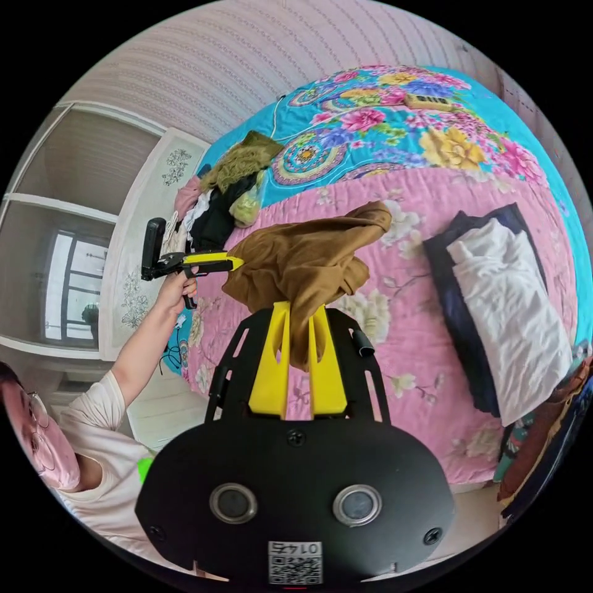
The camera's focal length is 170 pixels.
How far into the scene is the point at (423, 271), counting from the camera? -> Approx. 33.4 cm.
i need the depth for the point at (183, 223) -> Approx. 86.3 cm.
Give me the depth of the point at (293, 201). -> Approx. 55.9 cm.
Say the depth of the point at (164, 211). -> Approx. 106.2 cm.
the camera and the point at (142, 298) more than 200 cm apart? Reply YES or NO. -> NO.
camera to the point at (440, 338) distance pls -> Approx. 30.7 cm.
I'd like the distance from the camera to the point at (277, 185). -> Approx. 61.3 cm.
